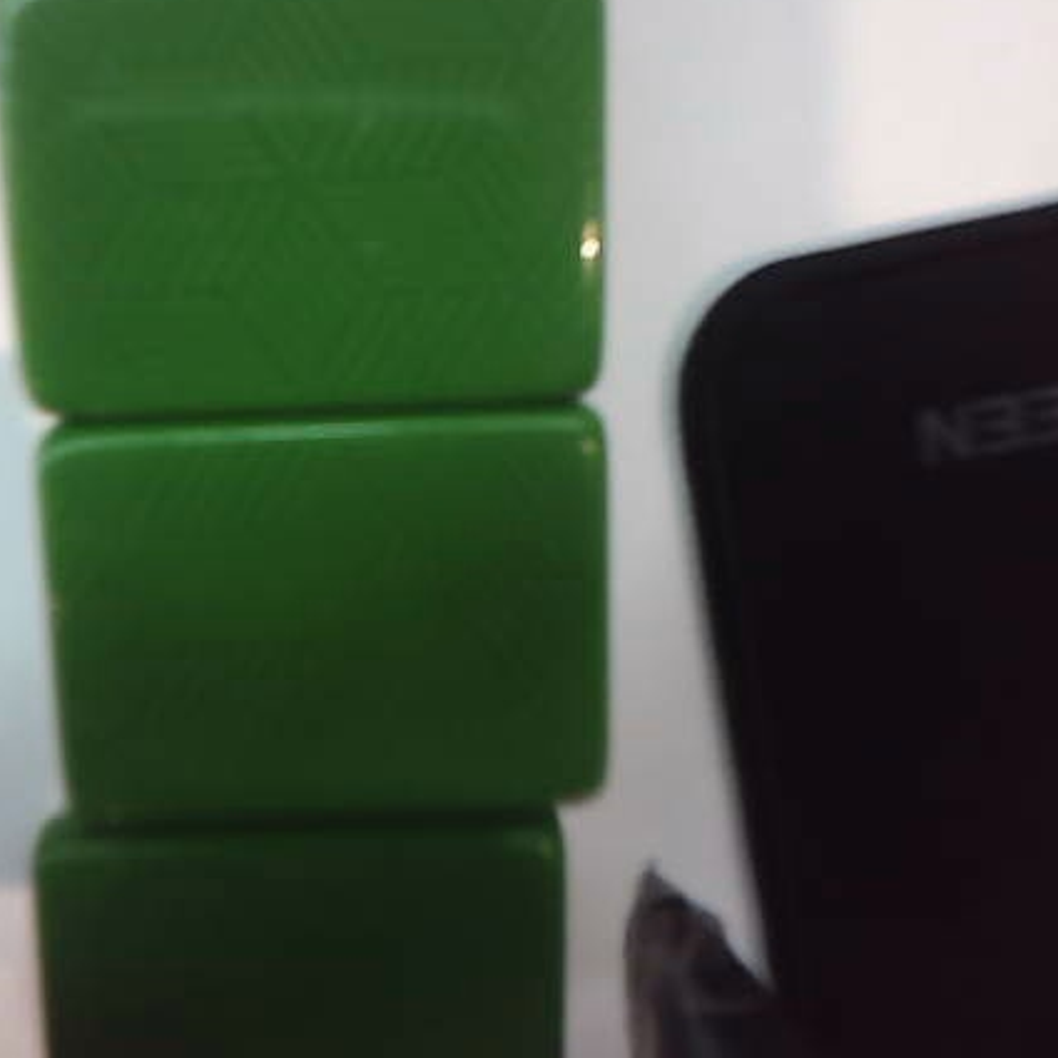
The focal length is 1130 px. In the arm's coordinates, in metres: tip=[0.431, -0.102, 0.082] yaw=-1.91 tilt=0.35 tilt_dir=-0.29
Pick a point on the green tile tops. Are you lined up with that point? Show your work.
Green tile tops: at (307, 613)
Going straight down, the gripper lands at: (254, 916)
Gap right in the image ≈ 0.004 m
Gap up in the image ≈ 0.028 m
Image right, in the arm's axes = (cos(yaw), sin(yaw)) = (cos(-1.91), sin(-1.91)) = (-0.333, -0.943)
Image up, in the arm's axes = (-sin(yaw), cos(yaw)) = (0.943, -0.333)
Move = gap right * image right + gap up * image up = 0.004 * (-0.333, -0.943) + 0.028 * (0.943, -0.333) = (0.025, -0.013) m
Goal = tip + move = (0.431, -0.102) + (0.025, -0.013) = (0.456, -0.115) m
Length of the move = sqrt(0.025^2 + (-0.013)^2) = 0.028 m
Lined up (within 0.02 m)? 0.028 >= 0.02, so no
